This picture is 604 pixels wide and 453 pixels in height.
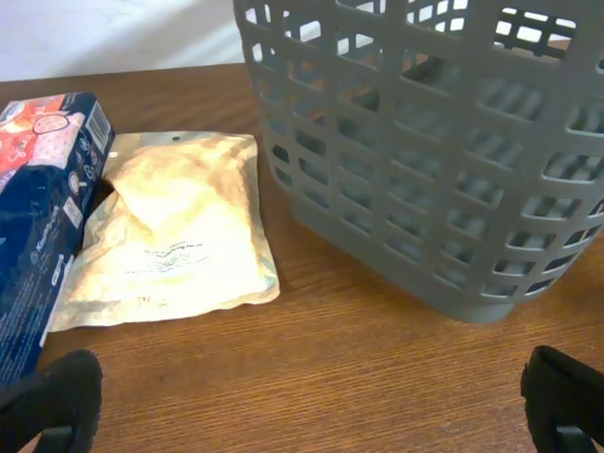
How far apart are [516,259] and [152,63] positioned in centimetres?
52.9

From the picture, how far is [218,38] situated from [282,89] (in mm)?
384

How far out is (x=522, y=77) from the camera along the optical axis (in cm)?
13.6

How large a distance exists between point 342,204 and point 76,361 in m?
0.205

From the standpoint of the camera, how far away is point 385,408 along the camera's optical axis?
228 millimetres

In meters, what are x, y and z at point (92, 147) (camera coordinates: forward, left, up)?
(0.358, 0.178, 0.067)

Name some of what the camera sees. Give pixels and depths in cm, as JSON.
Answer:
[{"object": "blue Kleenex pack", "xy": [11, 239], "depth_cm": 25.1}, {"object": "beige pouch", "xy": [176, 233], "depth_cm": 31.4}]

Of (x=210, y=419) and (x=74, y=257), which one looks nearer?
(x=210, y=419)

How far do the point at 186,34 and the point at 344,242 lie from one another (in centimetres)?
40.0

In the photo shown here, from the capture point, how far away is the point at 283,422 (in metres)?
0.224

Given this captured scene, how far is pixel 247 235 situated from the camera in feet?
1.013

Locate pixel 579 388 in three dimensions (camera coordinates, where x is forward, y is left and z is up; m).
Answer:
(0.069, -0.049, -0.029)

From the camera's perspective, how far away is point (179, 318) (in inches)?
10.80

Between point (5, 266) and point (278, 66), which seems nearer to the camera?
point (278, 66)

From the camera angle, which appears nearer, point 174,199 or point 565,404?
point 565,404

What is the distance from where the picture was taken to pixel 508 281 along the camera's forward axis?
0.218 m

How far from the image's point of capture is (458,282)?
236mm

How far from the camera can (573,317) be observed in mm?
266
